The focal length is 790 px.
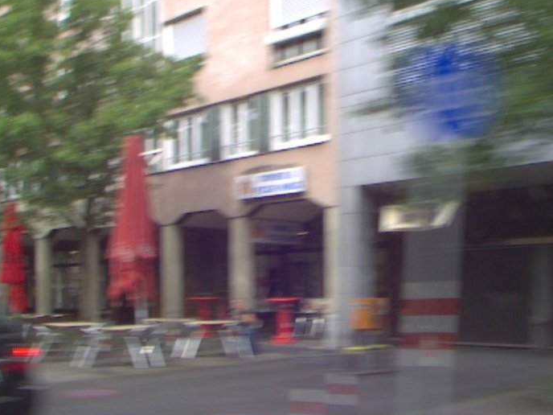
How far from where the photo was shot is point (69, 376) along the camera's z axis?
44.1 feet

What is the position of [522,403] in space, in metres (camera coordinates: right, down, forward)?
(3.21, 2.44, 9.97)

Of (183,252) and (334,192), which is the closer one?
(334,192)

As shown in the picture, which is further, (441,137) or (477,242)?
(477,242)

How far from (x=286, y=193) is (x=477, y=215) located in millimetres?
5817

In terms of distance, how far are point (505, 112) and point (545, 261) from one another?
38.4ft

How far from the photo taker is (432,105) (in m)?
4.76

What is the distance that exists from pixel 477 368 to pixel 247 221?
347 inches

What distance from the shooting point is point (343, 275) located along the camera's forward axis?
18.4 meters

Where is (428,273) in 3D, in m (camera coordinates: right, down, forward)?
(3.92, 1.64, 20.18)

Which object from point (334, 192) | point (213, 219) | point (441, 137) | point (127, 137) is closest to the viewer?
point (441, 137)

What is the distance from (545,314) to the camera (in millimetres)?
17816

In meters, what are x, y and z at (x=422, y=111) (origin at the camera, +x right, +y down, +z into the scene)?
(0.86, -0.54, 4.71)

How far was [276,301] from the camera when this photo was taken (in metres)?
24.4

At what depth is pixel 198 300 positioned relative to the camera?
73.1 feet

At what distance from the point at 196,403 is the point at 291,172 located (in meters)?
10.3

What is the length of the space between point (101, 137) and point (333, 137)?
17.9 ft

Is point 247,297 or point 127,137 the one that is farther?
point 247,297

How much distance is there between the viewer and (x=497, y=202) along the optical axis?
18991mm

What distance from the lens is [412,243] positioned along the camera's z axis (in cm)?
2037

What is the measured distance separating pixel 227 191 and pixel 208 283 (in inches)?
205

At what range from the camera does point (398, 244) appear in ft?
68.1

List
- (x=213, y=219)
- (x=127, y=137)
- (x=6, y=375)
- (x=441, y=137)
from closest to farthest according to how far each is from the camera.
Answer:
1. (x=441, y=137)
2. (x=6, y=375)
3. (x=127, y=137)
4. (x=213, y=219)
